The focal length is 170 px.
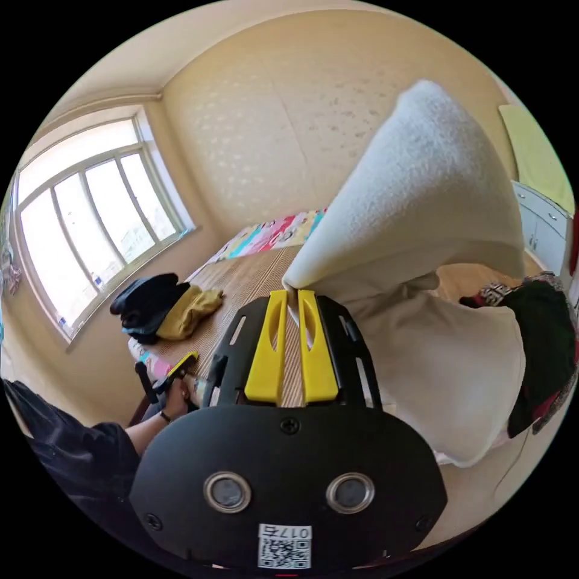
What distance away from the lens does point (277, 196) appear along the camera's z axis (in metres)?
1.981

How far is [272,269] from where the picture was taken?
1.058m

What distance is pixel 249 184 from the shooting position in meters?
1.957

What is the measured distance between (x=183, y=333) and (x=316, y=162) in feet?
6.839

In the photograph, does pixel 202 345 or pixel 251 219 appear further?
pixel 251 219

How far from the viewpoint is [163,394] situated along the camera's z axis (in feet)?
1.434

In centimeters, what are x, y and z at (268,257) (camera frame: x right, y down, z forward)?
(-16.7, -29.0, 124.3)

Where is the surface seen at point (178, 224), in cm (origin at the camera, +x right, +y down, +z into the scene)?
(-174.0, -111.2, 214.9)

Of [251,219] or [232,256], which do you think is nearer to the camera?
[232,256]

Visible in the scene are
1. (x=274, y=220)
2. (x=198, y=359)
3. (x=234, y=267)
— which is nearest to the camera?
(x=198, y=359)

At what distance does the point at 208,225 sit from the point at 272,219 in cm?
106.0

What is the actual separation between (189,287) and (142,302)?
0.344 meters

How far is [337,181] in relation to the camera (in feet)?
5.408

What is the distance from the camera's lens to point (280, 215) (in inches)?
84.10

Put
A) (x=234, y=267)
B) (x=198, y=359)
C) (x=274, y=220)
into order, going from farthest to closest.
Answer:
(x=274, y=220)
(x=234, y=267)
(x=198, y=359)

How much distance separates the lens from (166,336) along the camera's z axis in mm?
793

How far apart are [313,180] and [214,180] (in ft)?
4.796

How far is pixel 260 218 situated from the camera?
2.245 m

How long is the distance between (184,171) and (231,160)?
870 mm

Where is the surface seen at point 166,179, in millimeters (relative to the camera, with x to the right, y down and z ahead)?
(-1825, -1717, 1738)

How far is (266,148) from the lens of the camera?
1585 millimetres

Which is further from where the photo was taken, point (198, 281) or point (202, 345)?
point (198, 281)

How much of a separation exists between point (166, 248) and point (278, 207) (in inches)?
62.37
